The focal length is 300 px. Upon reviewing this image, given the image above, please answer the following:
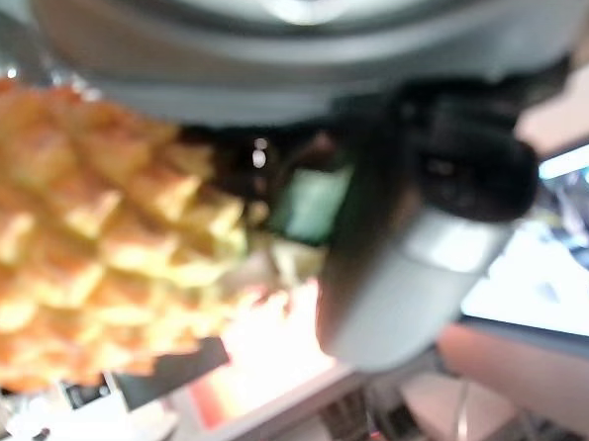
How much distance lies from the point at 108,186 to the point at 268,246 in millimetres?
46

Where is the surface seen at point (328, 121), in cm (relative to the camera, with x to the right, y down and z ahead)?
(0.8, -2.2, 6.8)

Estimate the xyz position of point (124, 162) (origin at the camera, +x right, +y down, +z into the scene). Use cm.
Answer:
(-4.4, -1.5, 8.1)

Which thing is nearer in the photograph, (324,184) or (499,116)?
(499,116)

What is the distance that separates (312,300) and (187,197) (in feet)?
0.17

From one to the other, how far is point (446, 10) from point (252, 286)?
85 millimetres

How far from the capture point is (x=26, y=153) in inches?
3.03

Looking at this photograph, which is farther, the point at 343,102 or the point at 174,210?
the point at 174,210

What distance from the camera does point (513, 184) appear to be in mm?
52

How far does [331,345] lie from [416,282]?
3.9 centimetres

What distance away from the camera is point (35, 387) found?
3.93 inches

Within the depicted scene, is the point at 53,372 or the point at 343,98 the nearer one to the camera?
the point at 343,98

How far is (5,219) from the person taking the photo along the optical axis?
0.242 ft

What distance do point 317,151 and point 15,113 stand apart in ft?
0.26

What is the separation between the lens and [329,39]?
0.163 feet

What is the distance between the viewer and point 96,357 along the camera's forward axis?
93 millimetres

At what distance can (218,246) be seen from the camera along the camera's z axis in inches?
3.47

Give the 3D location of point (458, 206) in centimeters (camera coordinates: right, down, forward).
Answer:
(2.8, -0.2, 4.9)

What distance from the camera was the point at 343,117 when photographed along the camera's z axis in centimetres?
6.6

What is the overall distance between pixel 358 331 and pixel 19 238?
8.8 centimetres

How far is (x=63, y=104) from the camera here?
8.7 centimetres
